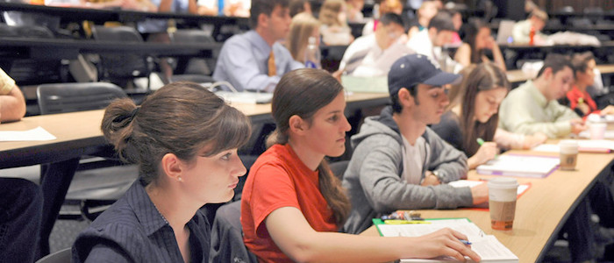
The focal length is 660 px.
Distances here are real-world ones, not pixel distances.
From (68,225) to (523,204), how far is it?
9.14 ft

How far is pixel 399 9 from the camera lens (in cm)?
973

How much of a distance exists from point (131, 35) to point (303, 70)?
156 inches

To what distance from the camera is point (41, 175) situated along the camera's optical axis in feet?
8.71

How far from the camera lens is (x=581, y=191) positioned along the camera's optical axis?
93.1 inches

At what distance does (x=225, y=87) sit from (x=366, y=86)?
0.91m

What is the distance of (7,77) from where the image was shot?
2.40 meters

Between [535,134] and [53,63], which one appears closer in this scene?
[535,134]

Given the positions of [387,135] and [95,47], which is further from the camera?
[95,47]

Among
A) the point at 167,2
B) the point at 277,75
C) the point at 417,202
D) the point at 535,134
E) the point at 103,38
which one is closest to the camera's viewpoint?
the point at 417,202

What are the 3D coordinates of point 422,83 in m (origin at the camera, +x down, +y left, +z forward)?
(-0.17, -0.42, 2.40)

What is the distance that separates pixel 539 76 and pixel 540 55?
5.82 m

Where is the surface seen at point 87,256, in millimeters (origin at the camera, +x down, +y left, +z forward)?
(225, 396, 1185)

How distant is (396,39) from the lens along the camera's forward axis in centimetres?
598

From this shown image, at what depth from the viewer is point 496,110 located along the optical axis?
3.25 meters

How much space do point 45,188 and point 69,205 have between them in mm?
1245

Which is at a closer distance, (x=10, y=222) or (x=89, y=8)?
(x=10, y=222)

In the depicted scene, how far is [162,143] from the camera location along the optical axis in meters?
1.28

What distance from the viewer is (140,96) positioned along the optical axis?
507 centimetres

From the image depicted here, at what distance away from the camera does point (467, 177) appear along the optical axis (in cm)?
264

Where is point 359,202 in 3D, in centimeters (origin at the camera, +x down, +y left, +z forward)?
(25, -18, 229)

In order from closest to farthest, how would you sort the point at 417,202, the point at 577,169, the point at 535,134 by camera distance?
the point at 417,202, the point at 577,169, the point at 535,134

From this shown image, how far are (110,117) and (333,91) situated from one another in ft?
2.30
